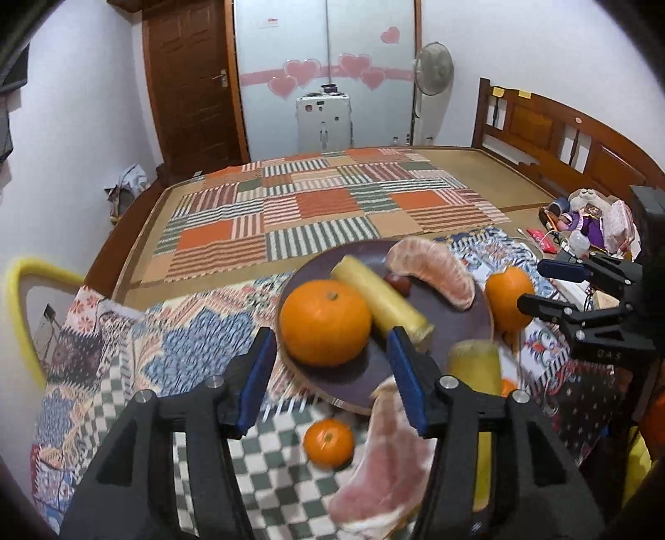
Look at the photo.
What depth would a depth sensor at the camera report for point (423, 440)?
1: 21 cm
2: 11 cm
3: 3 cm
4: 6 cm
2
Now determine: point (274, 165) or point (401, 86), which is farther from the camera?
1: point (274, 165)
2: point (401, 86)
2
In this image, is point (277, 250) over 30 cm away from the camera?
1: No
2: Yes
2
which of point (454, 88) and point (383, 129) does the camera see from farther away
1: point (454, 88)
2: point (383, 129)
2
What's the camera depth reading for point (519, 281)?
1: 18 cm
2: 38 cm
1
